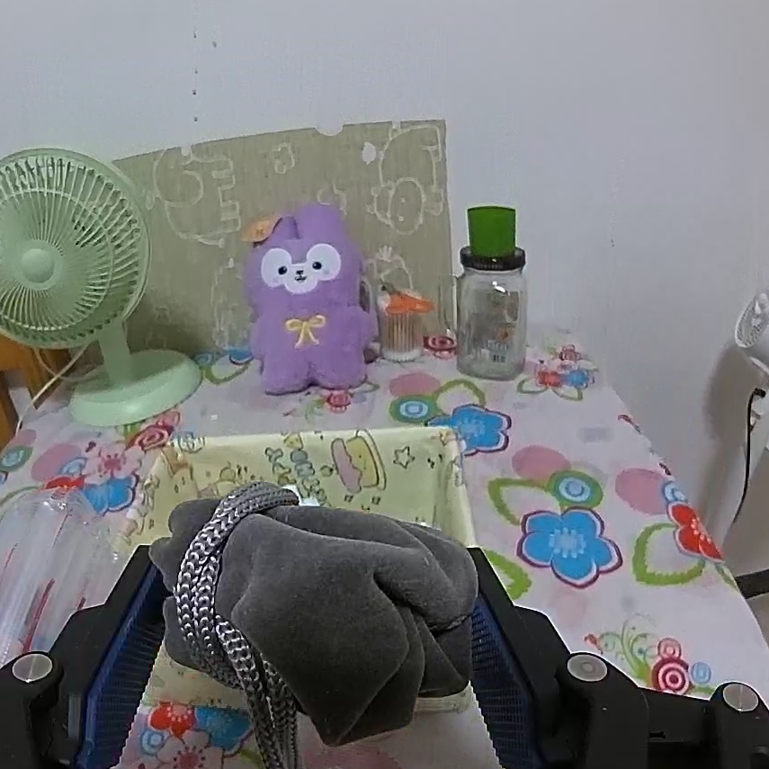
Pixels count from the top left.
**Would the grey velvet drawstring pouch need a longer hook than the green lid to pull it in to the camera?**
no

**If the robot shifts sideways to the camera's left, does it go toward or away from the green desk fan?**
toward

**A laser rangefinder at the camera fires one pulse that strikes both the green lid and the grey velvet drawstring pouch. Does the reflection off the green lid come back earlier?**
no

**To tow the green desk fan closer to the centre of the photo, which side of it should the rope be tied to, right or left?**
right

**If the image were spun half a turn in its own plane, would the purple plush toy lie to the left or right of the green lid?**
right

